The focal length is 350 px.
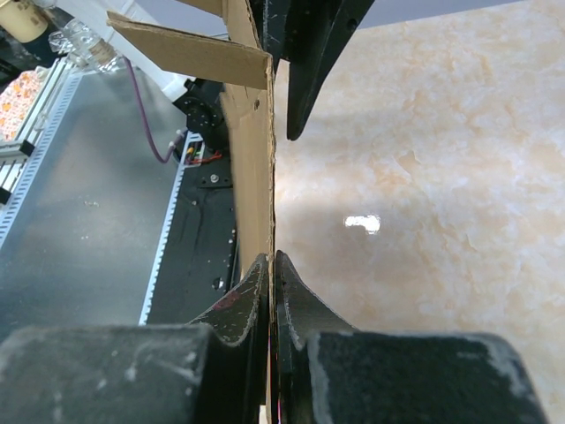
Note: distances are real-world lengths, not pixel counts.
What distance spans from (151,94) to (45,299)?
45.2 cm

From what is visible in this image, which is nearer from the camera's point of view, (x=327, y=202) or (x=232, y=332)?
(x=232, y=332)

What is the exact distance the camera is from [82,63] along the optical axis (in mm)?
848

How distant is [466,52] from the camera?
1.915 ft

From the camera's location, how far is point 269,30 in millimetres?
204

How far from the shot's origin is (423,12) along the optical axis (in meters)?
0.655

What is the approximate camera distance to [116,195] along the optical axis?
63.0 centimetres

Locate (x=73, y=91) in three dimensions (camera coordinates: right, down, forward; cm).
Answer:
(-50.3, -29.7, 82.4)

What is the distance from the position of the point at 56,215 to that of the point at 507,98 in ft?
2.627

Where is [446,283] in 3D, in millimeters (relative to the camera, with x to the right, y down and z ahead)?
(203, 85, 425)

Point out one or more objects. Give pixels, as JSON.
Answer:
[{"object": "sheet", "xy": [252, 159]}]

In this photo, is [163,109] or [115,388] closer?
[115,388]

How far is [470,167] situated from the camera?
1.598ft

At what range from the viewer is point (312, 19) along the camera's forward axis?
0.228 meters

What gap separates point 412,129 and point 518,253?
0.235m

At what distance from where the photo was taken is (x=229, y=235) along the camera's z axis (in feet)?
1.750

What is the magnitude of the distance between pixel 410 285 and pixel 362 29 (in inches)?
20.24

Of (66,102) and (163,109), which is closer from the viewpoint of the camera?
(163,109)
